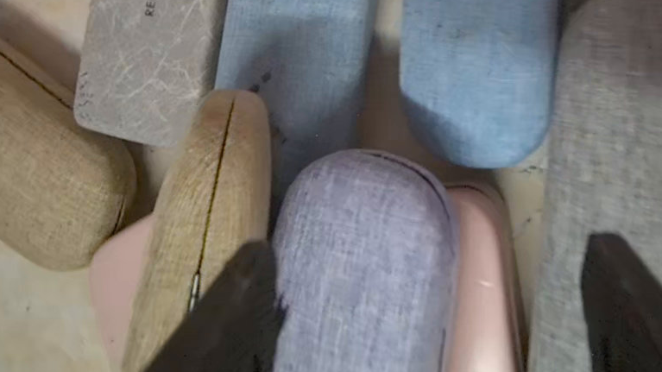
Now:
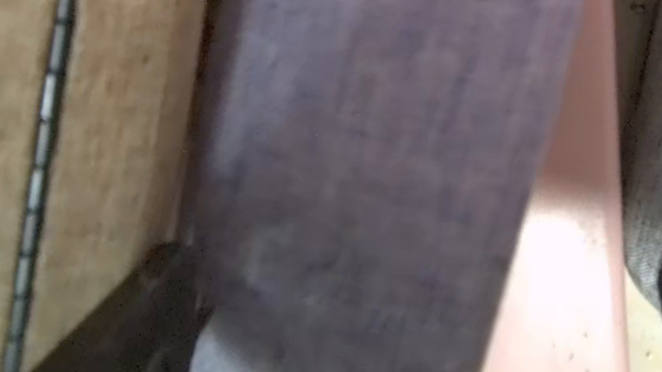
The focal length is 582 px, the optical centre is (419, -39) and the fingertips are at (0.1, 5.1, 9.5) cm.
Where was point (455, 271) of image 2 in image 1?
out of view
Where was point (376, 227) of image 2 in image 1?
out of view
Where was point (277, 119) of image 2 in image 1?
[290, 346]
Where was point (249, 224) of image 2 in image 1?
out of view
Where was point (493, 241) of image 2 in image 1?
out of view
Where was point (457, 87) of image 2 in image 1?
[377, 325]
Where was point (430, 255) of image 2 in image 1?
out of view
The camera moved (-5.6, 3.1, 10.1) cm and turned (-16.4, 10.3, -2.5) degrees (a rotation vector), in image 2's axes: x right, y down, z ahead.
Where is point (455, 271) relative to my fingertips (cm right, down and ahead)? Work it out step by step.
Same point in image 1: out of view, so can't triangulate
Estimated depth ~ 9.2 cm
Right of the camera ~ 0.6 cm
Down from the camera ~ 4.6 cm
Offset = (right, down, depth) - fingertips = (0.6, 4.6, 9.2) - (0.1, 5.1, 9.5) = (0.5, -0.5, -0.3) cm
Between the fingers? yes
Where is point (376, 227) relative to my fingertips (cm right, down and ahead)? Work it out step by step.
Same point in image 1: out of view, so can't triangulate
Estimated depth ~ 9.2 cm
Right of the camera ~ -0.7 cm
Down from the camera ~ 3.9 cm
Offset = (right, down, depth) - fingertips = (-0.7, 3.9, 9.2) - (0.1, 5.1, 9.5) = (-0.8, -1.2, -0.3) cm
Between the fingers? maybe
